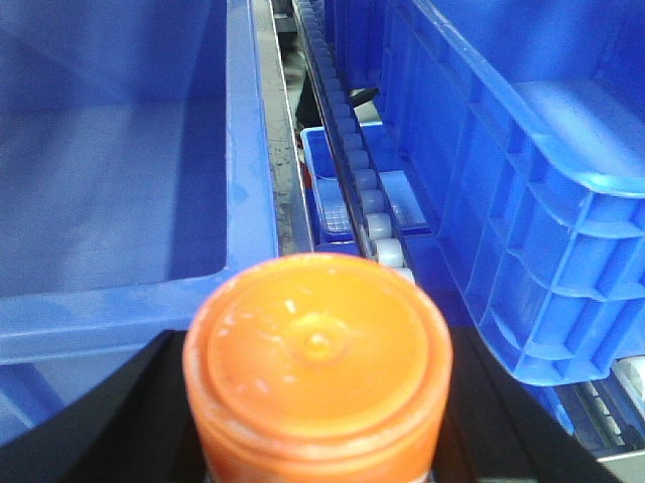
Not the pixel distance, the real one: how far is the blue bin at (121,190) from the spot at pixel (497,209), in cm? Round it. 34
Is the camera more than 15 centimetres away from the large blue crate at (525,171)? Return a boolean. True
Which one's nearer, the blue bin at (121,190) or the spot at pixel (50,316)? spot at pixel (50,316)
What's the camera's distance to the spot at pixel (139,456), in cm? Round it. 7
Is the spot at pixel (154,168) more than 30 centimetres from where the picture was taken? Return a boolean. True
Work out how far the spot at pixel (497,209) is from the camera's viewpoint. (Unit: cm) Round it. 32
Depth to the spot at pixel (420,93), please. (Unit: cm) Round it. 46
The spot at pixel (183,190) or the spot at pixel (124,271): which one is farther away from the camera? spot at pixel (183,190)
